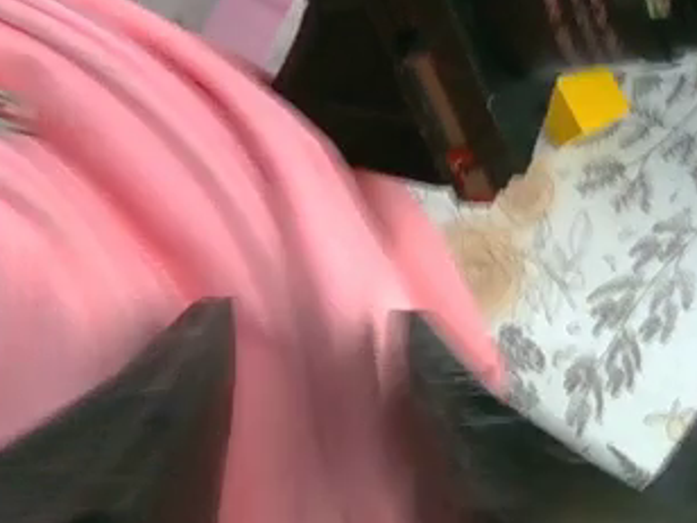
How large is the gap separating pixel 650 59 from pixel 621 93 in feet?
0.637

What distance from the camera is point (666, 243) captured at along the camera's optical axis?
41.7cm

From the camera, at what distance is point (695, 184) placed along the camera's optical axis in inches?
16.73

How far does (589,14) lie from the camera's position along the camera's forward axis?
0.209m

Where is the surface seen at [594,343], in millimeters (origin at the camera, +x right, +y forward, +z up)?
(99, 402, -33)

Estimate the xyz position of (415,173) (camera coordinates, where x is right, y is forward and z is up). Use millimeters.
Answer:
(17, 259, 24)

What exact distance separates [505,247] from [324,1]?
0.188 meters

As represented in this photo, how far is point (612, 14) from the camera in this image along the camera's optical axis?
20.7cm

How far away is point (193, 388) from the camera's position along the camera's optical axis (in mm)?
110

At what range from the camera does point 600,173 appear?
41.6 cm

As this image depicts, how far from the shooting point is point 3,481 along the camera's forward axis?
8.0cm

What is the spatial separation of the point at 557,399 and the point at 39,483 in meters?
0.334

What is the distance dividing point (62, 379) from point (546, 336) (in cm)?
27.8

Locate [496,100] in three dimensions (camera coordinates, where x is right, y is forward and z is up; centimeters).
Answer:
(3.5, 23.3, 3.9)

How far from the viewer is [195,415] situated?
0.354 ft

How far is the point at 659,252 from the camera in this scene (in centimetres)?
41.6
